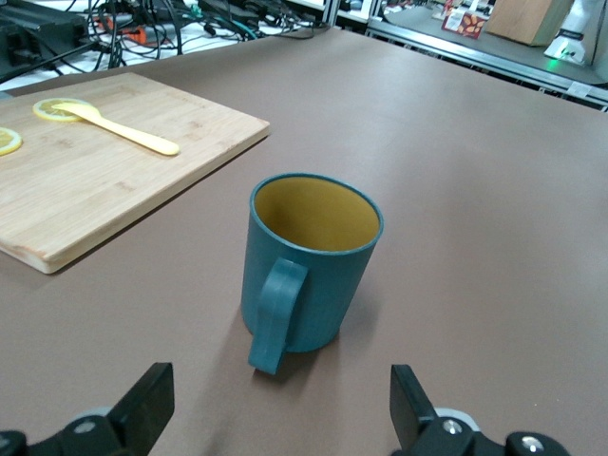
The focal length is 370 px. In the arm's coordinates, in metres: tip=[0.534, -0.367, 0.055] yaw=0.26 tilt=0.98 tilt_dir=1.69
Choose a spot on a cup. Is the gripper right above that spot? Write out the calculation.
Cup: at (309, 266)
Spot straight below the gripper: (266, 432)
Gap right in the image: about 0.010 m
Gap up in the image: about 0.051 m
Image right, in the arm's axes = (cos(yaw), sin(yaw)) = (cos(0.26), sin(0.26)) = (0.966, 0.257)
Image up, in the arm's axes = (-sin(yaw), cos(yaw)) = (-0.257, 0.966)
Move = gap right * image right + gap up * image up = 0.010 * (0.966, 0.257) + 0.051 * (-0.257, 0.966) = (-0.003, 0.052) m
Target = tip + move = (0.534, -0.367) + (-0.003, 0.052) = (0.531, -0.315) m
Distance to move = sqrt((-0.003)^2 + 0.052^2) = 0.052 m
Lined up (within 0.02 m)? 0.052 >= 0.02, so no
